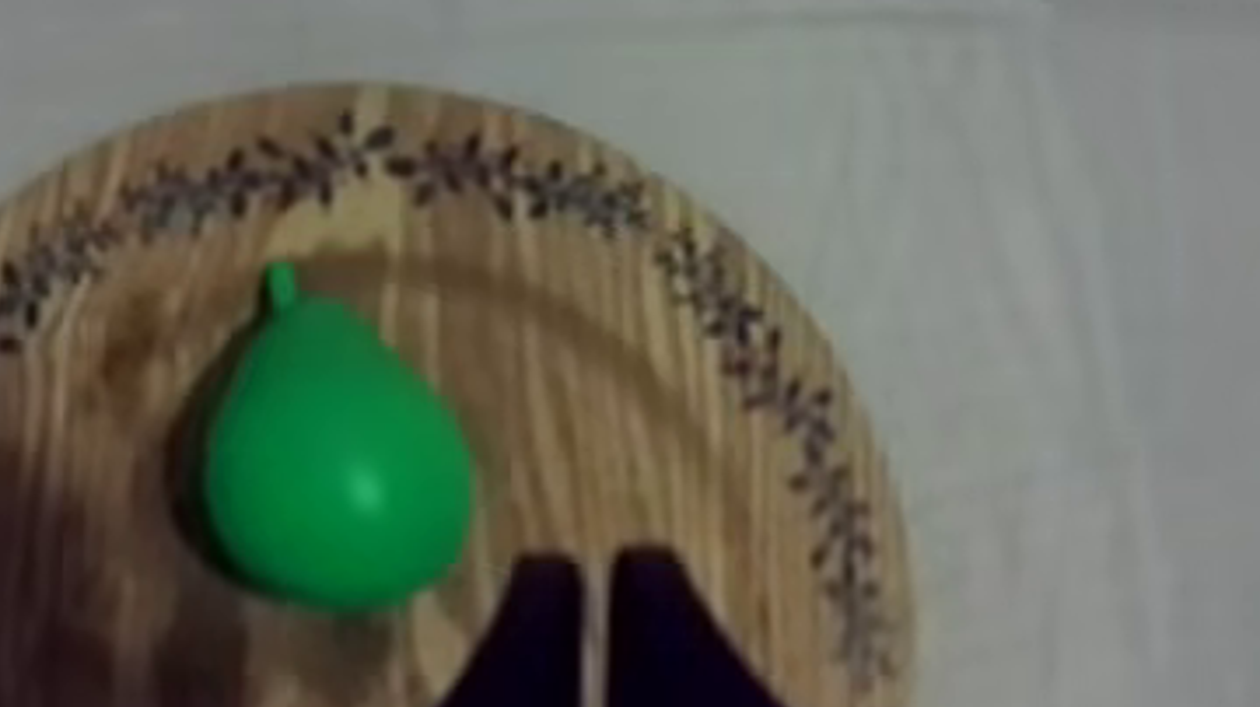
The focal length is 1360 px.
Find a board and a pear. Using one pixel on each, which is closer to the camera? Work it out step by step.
Board: at (600, 309), depth ≈ 40.4 cm
Pear: at (327, 470), depth ≈ 32.8 cm
Compare the depths: 32.8 < 40.4
Answer: pear
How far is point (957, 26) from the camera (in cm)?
49.3
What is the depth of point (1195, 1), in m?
0.546
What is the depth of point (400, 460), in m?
0.335
